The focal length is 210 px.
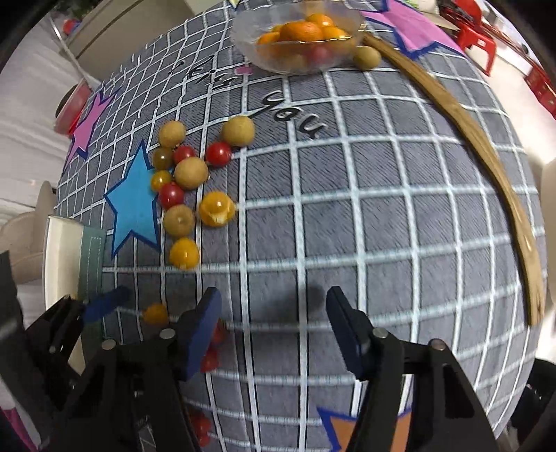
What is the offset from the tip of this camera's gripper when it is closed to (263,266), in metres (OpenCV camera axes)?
(-0.008, -0.016, 0.016)

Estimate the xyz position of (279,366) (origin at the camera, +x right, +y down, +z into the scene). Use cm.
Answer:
(0.5, 9.3, 13.3)

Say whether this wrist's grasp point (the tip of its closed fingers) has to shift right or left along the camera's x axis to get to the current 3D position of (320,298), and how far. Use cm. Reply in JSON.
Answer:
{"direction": "right", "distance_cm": 3.0}

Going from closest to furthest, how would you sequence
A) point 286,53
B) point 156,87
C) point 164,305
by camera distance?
point 286,53 → point 164,305 → point 156,87

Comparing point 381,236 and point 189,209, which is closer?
point 381,236

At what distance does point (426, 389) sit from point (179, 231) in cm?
17.1

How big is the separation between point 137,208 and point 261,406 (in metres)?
0.216

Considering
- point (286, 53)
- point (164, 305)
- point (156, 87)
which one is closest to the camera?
point (286, 53)

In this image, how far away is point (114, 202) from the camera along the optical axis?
0.658ft

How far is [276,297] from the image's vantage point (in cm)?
14.0

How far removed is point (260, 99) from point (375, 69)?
0.386 ft

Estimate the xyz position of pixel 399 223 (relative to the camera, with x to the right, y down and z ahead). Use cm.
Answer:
(8.5, -0.9, 12.5)

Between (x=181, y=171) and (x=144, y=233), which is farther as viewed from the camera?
(x=144, y=233)

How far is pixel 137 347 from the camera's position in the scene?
0.063 meters

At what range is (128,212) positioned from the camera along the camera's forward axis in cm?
19.0

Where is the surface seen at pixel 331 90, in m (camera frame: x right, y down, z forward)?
(0.051, -0.127, 0.148)

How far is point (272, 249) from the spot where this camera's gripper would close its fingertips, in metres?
0.032

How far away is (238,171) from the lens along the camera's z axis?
15.9cm

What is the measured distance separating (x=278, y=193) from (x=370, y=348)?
0.114m

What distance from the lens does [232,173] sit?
160 millimetres

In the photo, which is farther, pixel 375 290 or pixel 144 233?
pixel 144 233

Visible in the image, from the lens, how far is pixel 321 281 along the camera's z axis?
0.442ft

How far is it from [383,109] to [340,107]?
1.45 inches

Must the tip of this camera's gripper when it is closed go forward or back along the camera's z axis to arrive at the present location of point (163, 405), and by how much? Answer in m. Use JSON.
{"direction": "back", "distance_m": 0.089}

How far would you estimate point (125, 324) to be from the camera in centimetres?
17.6

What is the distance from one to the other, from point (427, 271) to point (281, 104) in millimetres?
173

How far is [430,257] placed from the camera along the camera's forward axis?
117 millimetres
